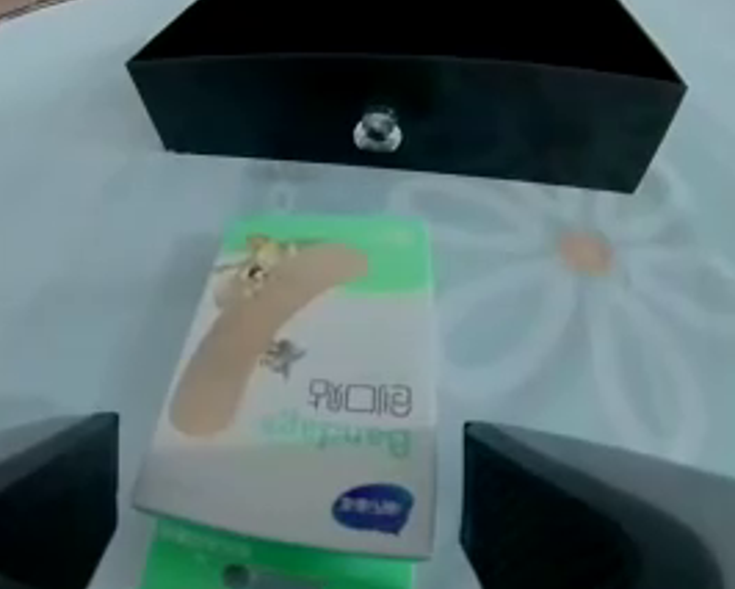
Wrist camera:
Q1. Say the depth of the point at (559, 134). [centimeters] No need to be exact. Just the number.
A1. 16

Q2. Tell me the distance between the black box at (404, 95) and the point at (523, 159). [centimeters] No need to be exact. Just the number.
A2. 6

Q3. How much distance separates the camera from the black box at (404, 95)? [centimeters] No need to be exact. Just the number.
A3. 15

